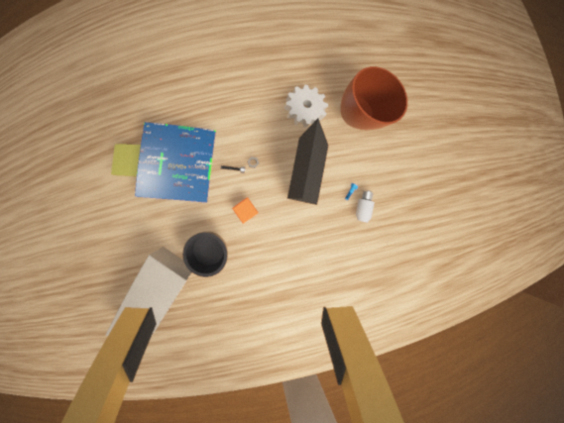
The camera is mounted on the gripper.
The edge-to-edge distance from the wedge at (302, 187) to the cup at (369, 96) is 4 centimetres.
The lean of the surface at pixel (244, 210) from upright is 90 deg.
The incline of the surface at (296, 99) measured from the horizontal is 1 deg.
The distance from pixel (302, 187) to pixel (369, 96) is 19 centimetres.
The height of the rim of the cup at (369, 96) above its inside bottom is 7 centimetres.
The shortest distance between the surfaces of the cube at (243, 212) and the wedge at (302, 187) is 4 centimetres.
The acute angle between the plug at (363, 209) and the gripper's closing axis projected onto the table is 78 deg.
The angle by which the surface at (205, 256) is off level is 0 deg.
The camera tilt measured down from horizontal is 82 deg.
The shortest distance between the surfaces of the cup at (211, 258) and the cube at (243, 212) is 3 centimetres.
